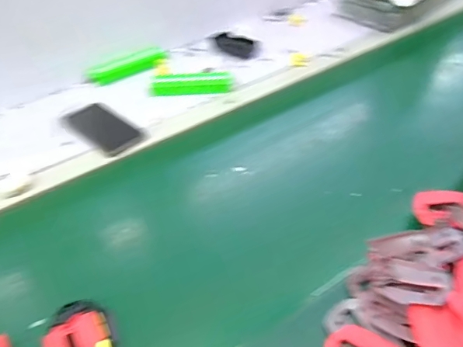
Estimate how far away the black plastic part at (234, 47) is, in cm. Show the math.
Opposite edges: (212, 39), (256, 51)
Real span ≈ 9.8 cm
Span in pixels = √((256 - 212)² + (51 - 39)²) = 46 px
Focal length ≈ 440 px
Distance from the camera = focal length · real span / span in pixels = 440 · 9.8 / 46 = 93.7 cm
